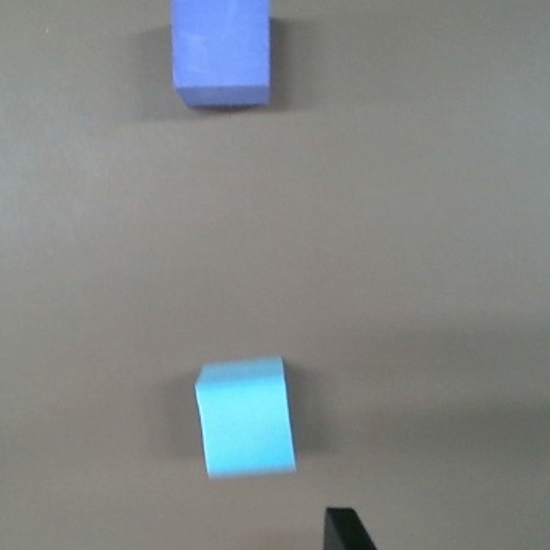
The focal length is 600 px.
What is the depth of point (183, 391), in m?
0.460
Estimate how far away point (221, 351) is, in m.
0.453
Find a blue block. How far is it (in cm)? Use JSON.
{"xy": [223, 70], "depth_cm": 36.9}
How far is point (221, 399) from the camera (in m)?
0.389
